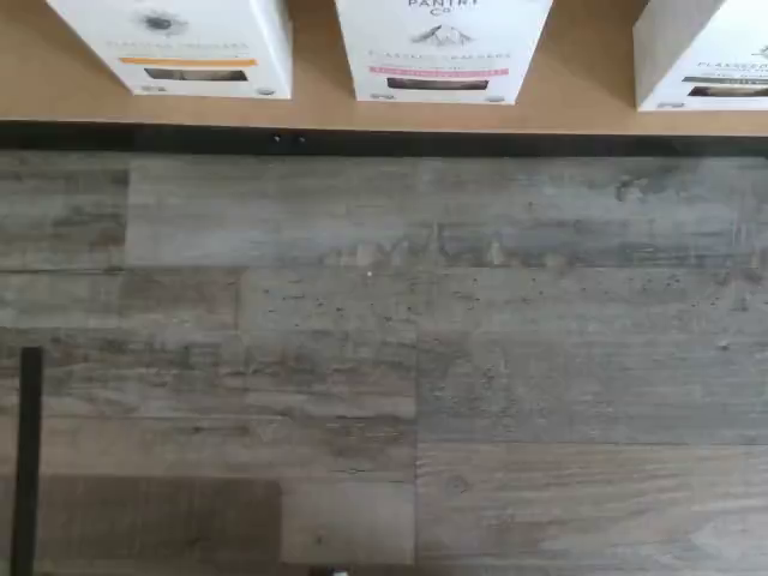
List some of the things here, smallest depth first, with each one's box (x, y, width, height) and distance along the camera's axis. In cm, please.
white cracker box: [634, 0, 134, 110], 44.1 cm
white cracker box: [336, 0, 216, 104], 45.3 cm
white cracker box: [48, 0, 245, 98], 47.1 cm
black metal bar: [10, 348, 33, 228], 58.5 cm
black metal bar: [0, 121, 768, 36], 58.9 cm

